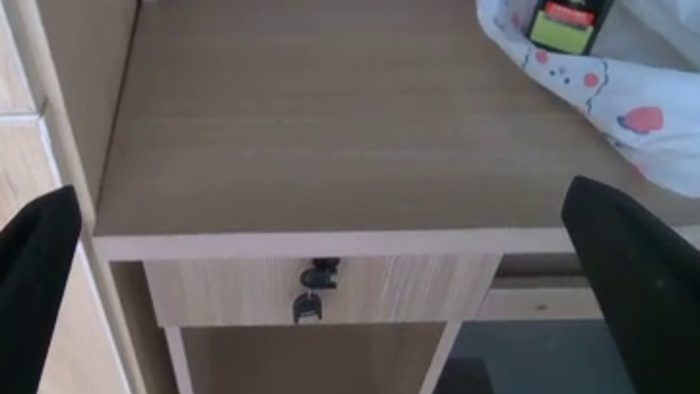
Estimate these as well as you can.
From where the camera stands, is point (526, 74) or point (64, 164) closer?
point (64, 164)

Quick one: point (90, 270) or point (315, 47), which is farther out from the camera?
point (315, 47)

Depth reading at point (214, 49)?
62.0 centimetres

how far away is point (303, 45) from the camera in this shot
63.7 centimetres

